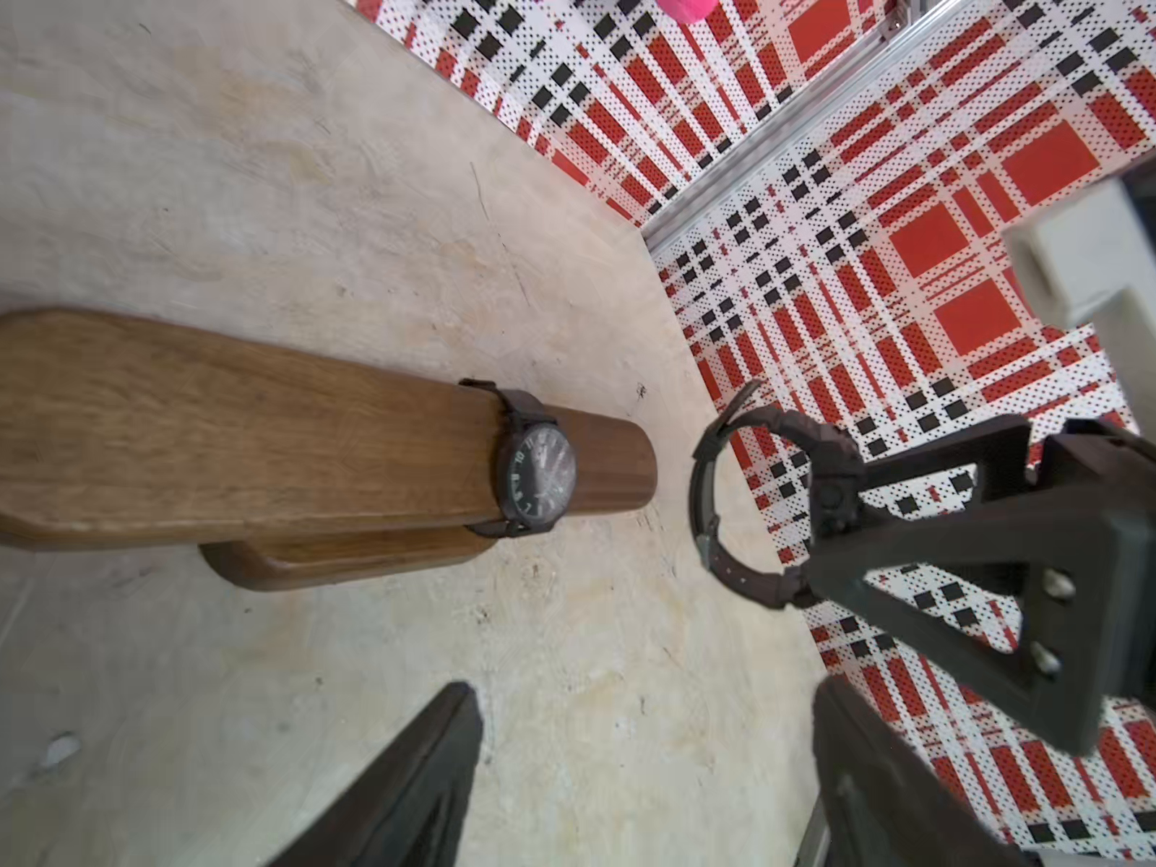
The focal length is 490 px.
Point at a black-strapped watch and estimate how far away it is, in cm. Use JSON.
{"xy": [532, 462], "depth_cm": 19.4}
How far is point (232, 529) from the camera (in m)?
0.115
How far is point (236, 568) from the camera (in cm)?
17.2
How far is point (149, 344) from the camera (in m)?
0.113
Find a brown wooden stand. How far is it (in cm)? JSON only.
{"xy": [128, 431], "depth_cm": 10.4}
